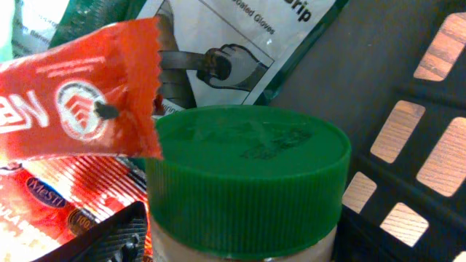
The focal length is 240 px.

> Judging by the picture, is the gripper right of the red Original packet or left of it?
right
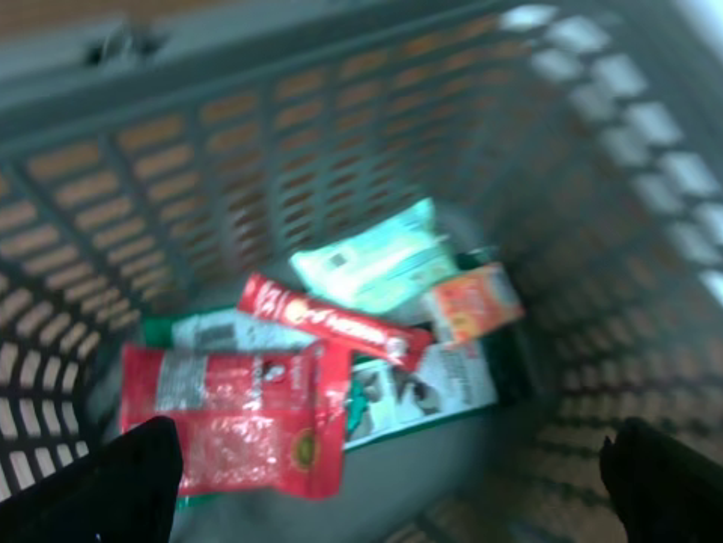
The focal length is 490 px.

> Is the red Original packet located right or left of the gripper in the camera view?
left
